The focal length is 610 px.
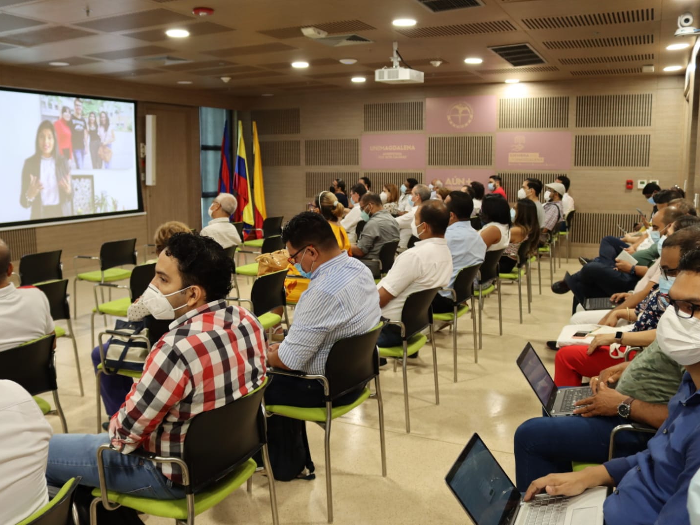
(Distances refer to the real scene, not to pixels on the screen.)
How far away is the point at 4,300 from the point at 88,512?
1353 mm

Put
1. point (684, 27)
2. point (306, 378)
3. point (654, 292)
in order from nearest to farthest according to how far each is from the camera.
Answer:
point (306, 378) < point (654, 292) < point (684, 27)

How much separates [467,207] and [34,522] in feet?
13.7

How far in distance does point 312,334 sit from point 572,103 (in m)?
9.02

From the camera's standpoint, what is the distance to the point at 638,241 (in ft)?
19.9

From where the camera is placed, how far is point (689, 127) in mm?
7827

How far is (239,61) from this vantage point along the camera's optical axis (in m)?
8.09

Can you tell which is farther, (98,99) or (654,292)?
(98,99)

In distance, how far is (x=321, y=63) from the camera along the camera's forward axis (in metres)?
8.31

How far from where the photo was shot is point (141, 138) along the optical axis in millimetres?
10539

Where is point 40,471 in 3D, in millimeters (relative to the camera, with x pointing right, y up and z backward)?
(-773, -520, -1503)

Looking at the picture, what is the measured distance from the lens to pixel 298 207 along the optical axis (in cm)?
1276

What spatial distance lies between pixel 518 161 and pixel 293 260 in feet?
28.1

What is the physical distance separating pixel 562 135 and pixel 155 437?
9809mm

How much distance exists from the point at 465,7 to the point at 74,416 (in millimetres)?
4453

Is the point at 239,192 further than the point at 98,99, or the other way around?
the point at 239,192

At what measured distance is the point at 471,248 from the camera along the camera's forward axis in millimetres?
4996

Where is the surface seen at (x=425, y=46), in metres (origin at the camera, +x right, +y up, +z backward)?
(0.87, 2.52, -7.10)

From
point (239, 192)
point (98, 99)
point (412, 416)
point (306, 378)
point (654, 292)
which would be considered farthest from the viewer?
point (239, 192)

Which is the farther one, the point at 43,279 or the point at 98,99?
the point at 98,99

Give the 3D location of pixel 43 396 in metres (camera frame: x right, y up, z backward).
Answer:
(-2.35, -1.03, -4.61)

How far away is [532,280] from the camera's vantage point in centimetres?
848

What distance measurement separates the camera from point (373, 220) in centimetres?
600
